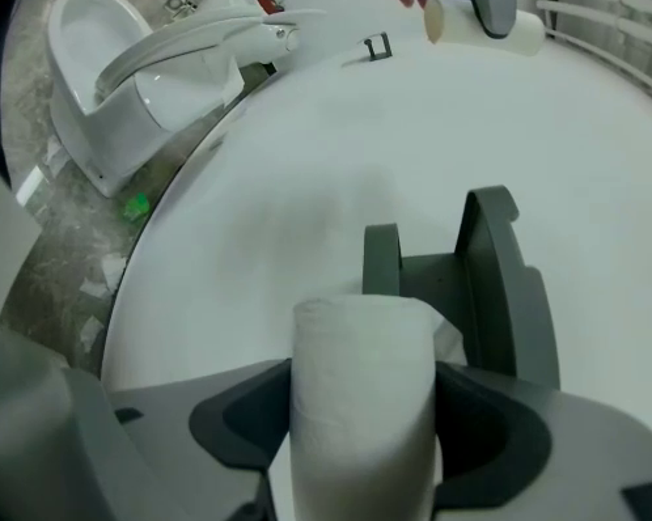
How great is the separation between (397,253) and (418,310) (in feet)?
0.15

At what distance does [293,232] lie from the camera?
10.20 inches

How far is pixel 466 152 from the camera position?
208 millimetres

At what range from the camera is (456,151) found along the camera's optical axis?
0.710 ft

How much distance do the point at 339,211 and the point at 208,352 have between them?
0.25 meters

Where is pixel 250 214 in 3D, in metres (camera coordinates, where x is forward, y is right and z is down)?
(0.308, -0.120, -0.073)

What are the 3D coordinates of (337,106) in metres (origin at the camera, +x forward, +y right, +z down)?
(0.372, 0.013, -0.336)

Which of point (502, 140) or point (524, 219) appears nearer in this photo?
point (524, 219)

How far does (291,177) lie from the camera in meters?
0.31

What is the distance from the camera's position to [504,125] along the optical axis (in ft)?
0.66

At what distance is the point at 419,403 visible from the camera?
0.06 meters

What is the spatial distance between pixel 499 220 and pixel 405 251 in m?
0.12

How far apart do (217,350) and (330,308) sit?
0.770ft

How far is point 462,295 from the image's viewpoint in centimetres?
14.2

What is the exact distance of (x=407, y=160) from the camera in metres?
0.24

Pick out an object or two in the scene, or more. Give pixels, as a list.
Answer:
- new toilet paper roll (360, 482)

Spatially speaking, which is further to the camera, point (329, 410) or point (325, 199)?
point (325, 199)

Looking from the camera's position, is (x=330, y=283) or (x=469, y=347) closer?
(x=469, y=347)
